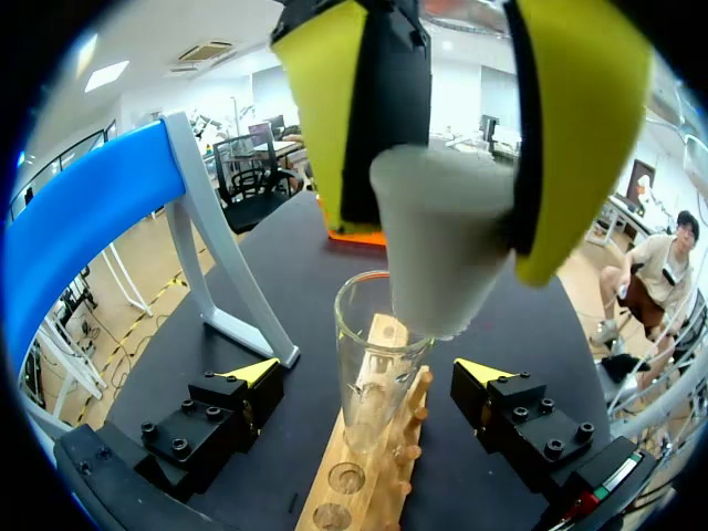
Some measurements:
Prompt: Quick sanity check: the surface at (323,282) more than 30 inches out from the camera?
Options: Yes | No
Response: No

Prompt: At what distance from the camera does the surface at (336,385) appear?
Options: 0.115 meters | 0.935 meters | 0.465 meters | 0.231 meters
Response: 0.231 meters

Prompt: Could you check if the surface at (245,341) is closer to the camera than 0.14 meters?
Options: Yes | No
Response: No

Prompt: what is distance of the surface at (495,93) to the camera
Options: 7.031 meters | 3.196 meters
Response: 3.196 meters

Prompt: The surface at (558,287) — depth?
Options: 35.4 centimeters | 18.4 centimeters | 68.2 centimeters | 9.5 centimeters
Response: 35.4 centimeters

